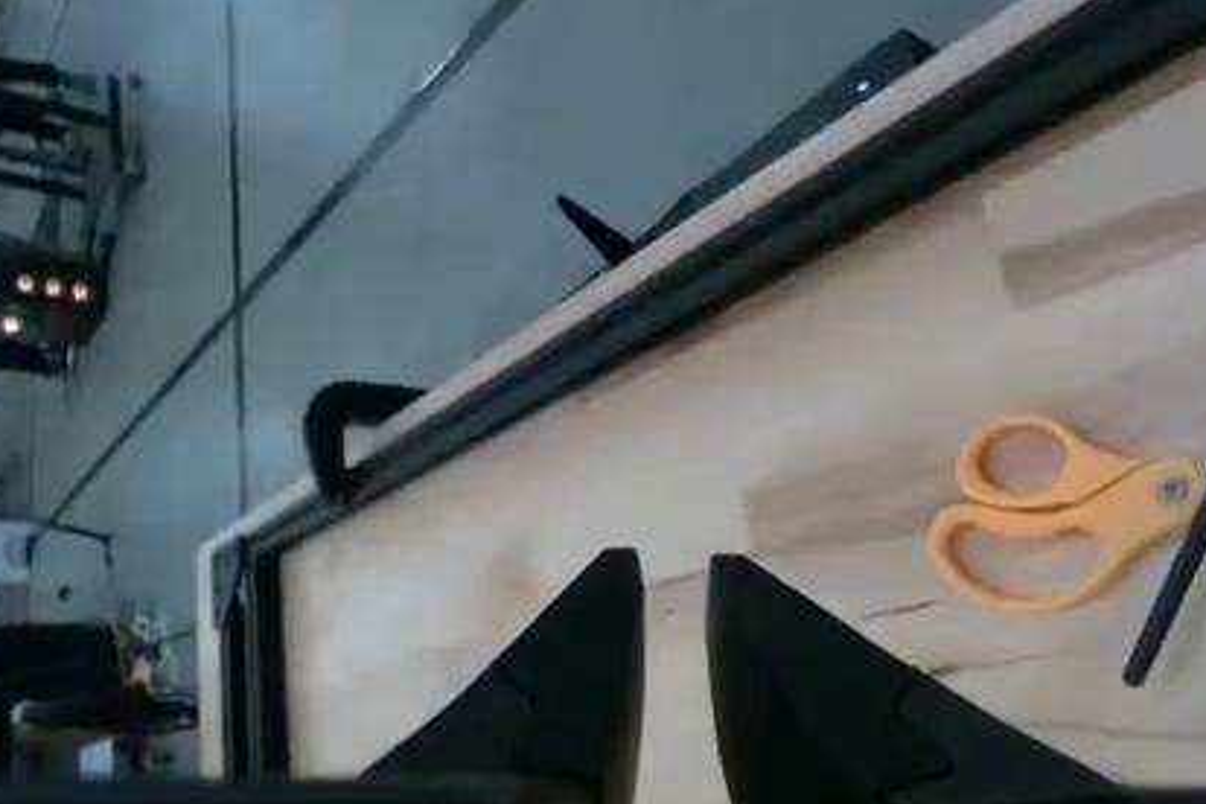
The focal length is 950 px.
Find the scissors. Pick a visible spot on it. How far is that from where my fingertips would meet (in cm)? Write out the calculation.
Where the fingertips would meet: pixel (677, 589), depth ≈ 10.9 cm
Scissors: pixel (1120, 499), depth ≈ 25.3 cm
Forward = object depth - fingertip depth = 25.3 - 10.9 = 14.4 cm
Right of the fingertips ≈ 13.3 cm
Down from the fingertips ≈ 0.1 cm
Straight-line distance = √(forward² + right² + down²) = √(14.4² + 13.3² + 0.1²) = 19.6 cm
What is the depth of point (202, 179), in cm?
375.9
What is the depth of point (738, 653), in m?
0.09
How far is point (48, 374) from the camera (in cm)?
495.5
